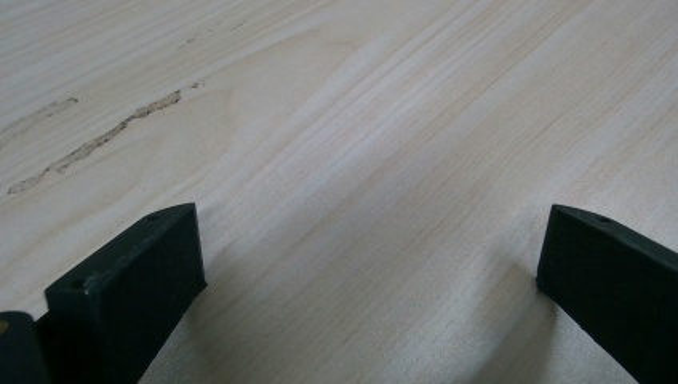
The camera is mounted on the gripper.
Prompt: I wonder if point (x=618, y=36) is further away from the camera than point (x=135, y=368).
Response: yes

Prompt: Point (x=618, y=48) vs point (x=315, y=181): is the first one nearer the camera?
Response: no

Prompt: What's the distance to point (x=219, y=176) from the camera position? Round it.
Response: 4 in

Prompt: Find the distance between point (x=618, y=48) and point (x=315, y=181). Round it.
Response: 5 in

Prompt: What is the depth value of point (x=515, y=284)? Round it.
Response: 4 in

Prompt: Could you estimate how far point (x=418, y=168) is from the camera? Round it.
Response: 5 in

